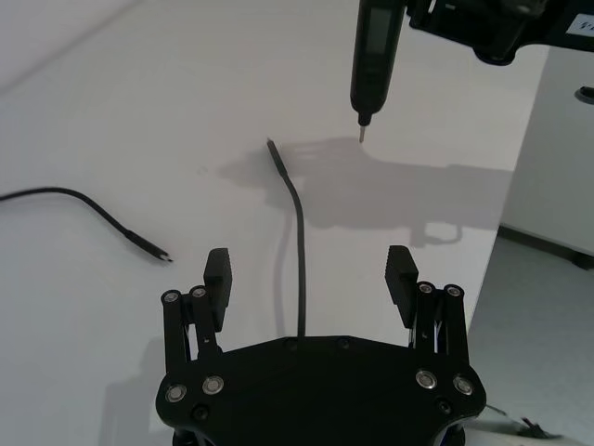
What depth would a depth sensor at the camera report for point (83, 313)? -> Roughly 24.3 cm.
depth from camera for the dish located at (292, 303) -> I don't see the dish anywhere in the frame.
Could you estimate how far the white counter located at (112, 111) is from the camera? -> Somewhere near 35.0 cm.
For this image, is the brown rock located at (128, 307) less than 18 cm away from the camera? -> This image doesn't seem to have a brown rock in it.
